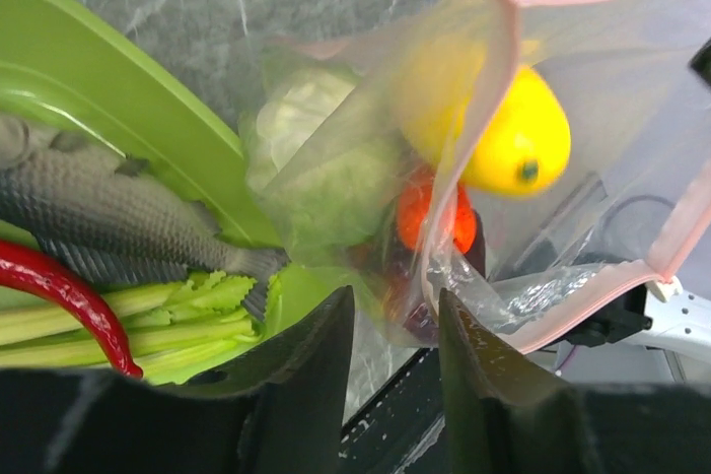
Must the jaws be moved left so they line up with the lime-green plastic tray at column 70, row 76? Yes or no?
yes
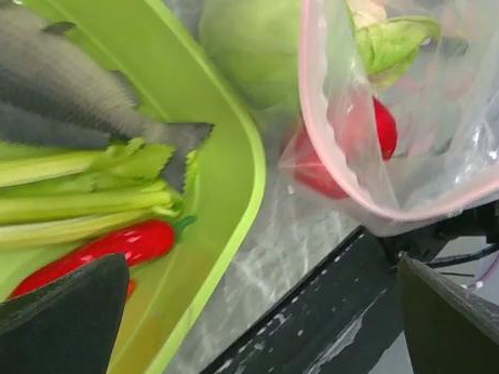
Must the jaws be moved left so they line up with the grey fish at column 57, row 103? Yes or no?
yes
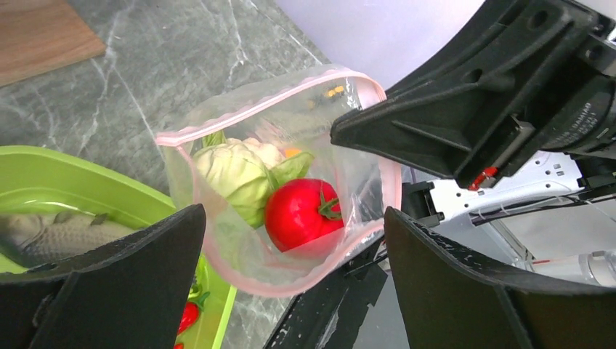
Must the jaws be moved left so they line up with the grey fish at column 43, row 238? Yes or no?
yes
